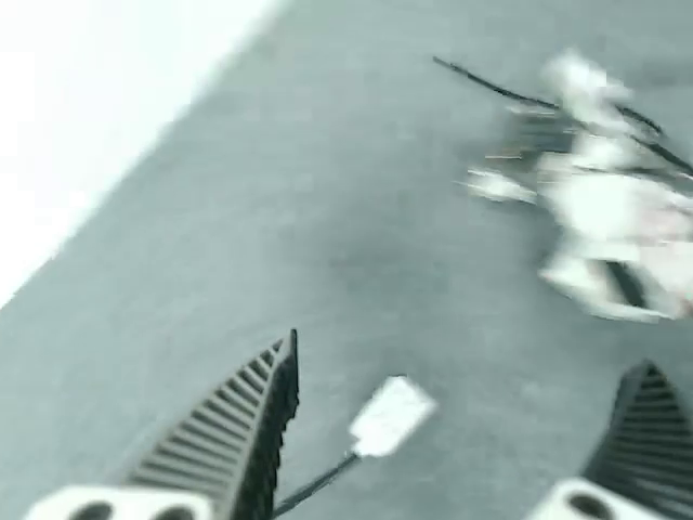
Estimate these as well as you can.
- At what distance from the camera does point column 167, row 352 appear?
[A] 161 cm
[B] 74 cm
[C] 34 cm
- C
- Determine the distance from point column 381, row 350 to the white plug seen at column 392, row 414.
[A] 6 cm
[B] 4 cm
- B
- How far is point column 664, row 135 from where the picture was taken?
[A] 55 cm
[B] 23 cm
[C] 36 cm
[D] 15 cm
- C
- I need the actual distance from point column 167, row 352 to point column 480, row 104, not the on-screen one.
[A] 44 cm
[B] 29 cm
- B
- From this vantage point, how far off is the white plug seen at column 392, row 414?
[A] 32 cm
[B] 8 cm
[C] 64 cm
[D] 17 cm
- A
